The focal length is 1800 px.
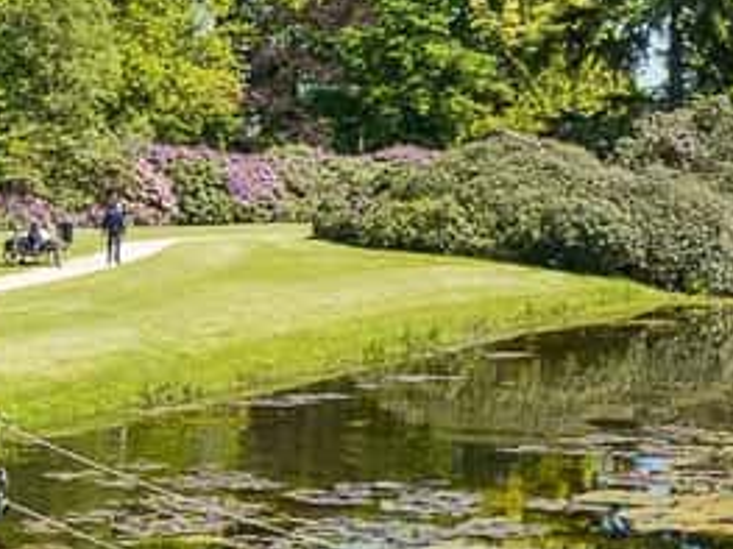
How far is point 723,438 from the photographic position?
87.7ft

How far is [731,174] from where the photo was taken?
187 feet

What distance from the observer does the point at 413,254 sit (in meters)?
53.5

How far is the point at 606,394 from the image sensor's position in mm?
32365

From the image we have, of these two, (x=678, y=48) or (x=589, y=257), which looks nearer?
(x=589, y=257)

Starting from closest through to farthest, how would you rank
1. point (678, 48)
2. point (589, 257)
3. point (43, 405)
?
point (43, 405), point (589, 257), point (678, 48)

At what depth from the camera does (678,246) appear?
54023 millimetres

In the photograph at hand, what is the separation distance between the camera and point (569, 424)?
2850 cm

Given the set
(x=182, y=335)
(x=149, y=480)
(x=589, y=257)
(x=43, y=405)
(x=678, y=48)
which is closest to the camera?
(x=149, y=480)

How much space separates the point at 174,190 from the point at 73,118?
1205 cm

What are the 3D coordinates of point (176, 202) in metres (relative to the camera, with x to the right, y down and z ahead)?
(-7.40, -2.83, 69.88)

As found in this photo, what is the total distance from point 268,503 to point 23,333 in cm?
1252

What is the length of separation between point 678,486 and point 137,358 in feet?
41.7

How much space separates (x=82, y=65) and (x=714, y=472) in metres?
37.4

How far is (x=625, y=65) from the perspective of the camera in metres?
72.0

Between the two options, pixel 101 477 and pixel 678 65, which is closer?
pixel 101 477

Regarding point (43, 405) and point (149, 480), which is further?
point (43, 405)

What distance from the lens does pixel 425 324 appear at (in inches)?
1637

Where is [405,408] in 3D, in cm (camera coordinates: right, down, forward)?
(66, 227, 3056)

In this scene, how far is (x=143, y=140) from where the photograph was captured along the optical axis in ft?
230

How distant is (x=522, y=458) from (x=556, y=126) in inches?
2122

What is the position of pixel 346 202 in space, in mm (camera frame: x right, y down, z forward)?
(-624, -2303, 57040)

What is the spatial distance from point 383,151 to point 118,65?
1854 cm
